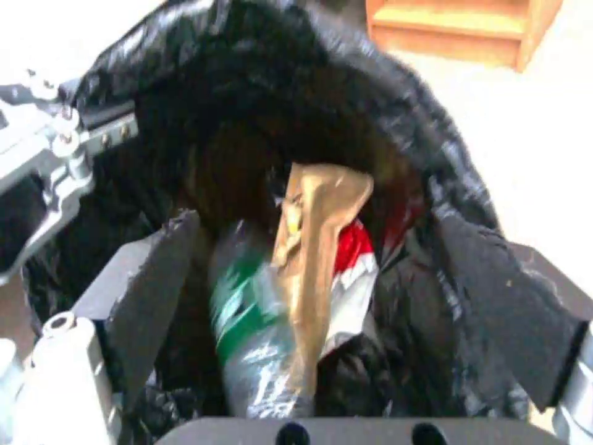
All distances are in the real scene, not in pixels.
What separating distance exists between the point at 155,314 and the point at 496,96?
0.763 metres

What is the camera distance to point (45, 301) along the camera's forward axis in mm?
188

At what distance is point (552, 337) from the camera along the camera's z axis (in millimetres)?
76

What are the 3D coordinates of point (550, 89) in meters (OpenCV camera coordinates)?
(0.516, -0.205, 0.610)

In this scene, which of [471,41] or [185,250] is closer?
[185,250]

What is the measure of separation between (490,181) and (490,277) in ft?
1.752

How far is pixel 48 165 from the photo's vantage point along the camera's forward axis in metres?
0.145

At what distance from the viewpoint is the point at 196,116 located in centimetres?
21.3

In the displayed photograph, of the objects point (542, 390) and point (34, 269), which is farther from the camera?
point (34, 269)

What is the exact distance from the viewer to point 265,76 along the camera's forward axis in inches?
7.59

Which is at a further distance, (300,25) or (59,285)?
(59,285)

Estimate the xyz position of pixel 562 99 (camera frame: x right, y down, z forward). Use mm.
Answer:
(521, -183, 589)

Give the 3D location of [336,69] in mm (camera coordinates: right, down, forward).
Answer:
(21, -61, 159)

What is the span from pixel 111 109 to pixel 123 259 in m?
0.109

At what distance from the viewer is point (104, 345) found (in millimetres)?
70

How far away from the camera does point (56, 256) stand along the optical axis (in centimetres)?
19.2

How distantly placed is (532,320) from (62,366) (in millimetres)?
113

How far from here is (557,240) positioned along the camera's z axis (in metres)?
0.455

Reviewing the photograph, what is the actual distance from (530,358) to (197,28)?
17.7 cm

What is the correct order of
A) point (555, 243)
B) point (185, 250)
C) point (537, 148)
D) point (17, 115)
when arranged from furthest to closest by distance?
point (537, 148)
point (555, 243)
point (17, 115)
point (185, 250)

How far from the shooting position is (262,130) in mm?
239

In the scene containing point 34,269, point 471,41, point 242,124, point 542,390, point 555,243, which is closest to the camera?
point 542,390

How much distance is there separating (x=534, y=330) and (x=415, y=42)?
2.797 feet
